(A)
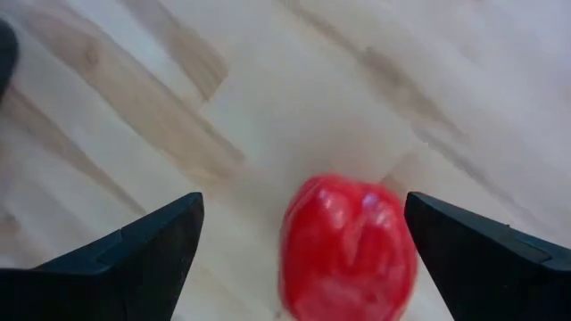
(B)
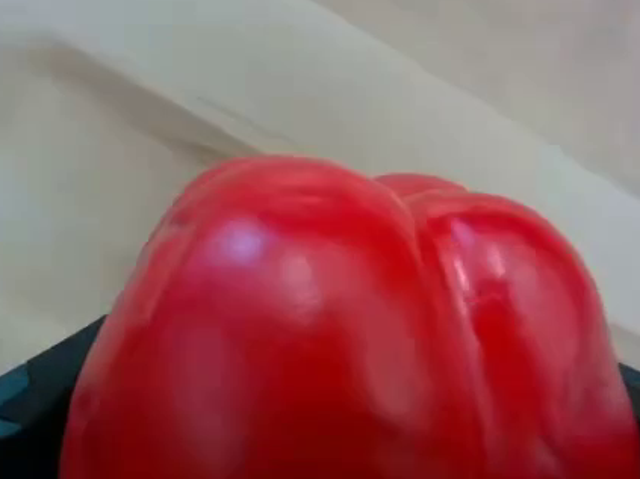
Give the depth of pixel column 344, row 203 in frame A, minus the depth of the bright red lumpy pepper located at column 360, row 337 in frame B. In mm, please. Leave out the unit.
82
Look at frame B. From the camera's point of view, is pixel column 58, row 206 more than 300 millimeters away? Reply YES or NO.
NO
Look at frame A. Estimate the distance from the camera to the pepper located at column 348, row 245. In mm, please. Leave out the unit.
134
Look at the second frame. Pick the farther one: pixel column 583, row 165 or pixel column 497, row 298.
pixel column 583, row 165
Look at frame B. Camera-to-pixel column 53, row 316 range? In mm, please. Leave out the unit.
152
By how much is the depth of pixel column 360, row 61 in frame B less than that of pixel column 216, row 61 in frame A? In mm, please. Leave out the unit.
64
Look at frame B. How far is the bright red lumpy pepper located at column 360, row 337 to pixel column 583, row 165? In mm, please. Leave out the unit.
126
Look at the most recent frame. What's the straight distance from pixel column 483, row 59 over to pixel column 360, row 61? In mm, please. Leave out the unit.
35
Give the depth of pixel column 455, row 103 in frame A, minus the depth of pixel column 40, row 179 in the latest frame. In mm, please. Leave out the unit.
39
